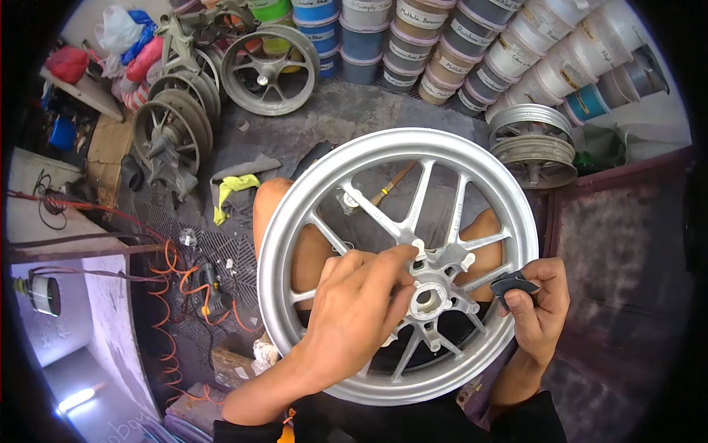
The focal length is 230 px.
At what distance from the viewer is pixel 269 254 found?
0.230 m

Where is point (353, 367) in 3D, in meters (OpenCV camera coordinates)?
(-0.002, 0.124, 0.159)

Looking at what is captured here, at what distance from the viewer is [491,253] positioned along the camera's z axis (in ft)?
1.083

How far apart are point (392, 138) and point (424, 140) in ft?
0.123

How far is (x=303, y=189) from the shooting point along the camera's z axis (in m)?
0.228

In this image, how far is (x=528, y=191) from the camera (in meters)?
0.847

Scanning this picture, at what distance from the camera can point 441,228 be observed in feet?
2.633

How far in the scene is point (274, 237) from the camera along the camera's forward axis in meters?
0.229

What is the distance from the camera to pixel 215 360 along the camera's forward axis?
0.557 m

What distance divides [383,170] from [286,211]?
622 mm

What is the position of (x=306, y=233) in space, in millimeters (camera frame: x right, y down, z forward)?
(-68, 22, 314)

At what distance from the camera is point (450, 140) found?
0.237 m

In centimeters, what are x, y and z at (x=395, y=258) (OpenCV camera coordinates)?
(3.1, 3.1, 16.9)

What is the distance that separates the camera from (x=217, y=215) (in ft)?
2.429

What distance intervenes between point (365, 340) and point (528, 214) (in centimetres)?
26.3
